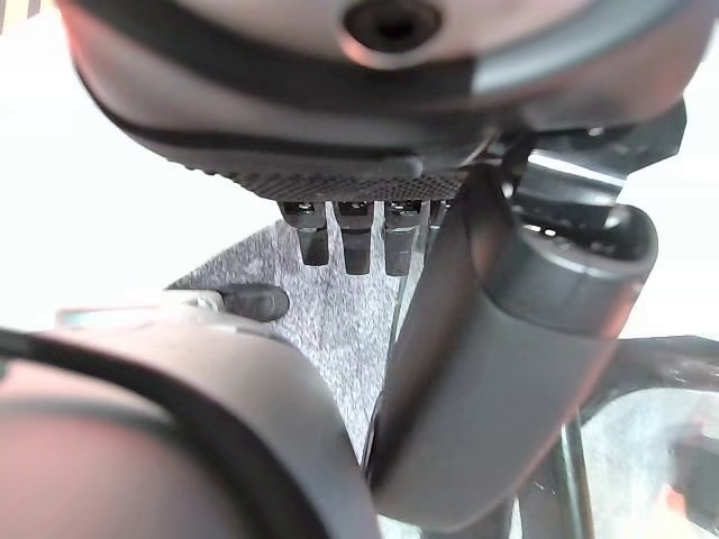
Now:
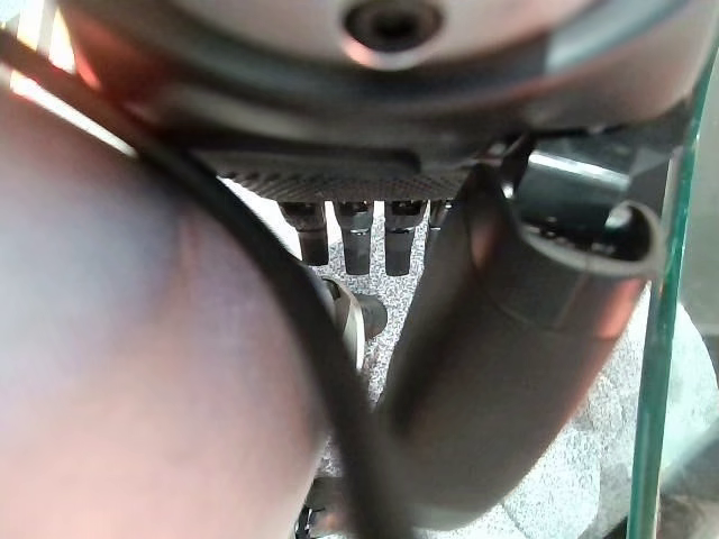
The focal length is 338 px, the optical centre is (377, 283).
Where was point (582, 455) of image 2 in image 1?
hidden
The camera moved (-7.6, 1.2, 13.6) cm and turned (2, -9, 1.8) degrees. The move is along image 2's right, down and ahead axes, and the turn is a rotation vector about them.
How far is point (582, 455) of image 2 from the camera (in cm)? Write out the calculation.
Match in image 1: hidden, so can't triangulate
Depth by eye ≈ 53.4 cm
